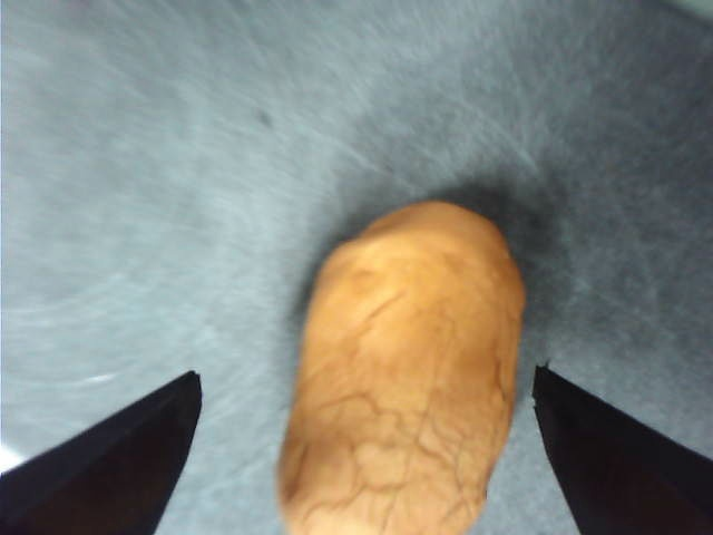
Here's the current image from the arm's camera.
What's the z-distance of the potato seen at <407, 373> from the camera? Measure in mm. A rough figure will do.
101 millimetres

